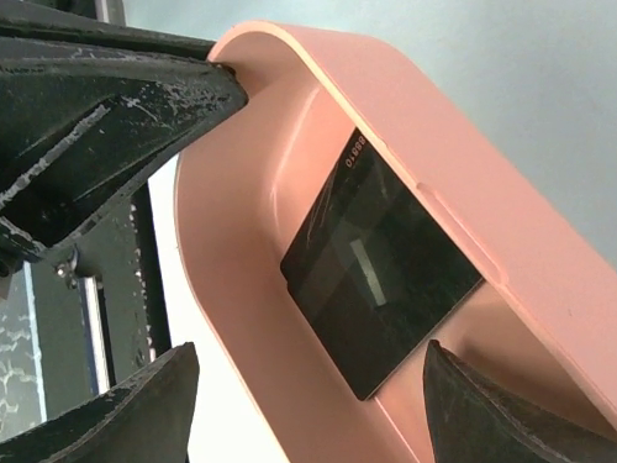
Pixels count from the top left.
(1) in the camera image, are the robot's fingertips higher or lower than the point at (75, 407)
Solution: In the camera image, the robot's fingertips appear higher than the point at (75, 407).
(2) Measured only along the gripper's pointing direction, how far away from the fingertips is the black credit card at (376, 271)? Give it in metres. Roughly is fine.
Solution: About 0.03 m, forward only.
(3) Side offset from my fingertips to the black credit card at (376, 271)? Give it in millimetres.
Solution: That's 21 mm to the right.
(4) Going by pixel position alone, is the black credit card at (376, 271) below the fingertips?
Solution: No.
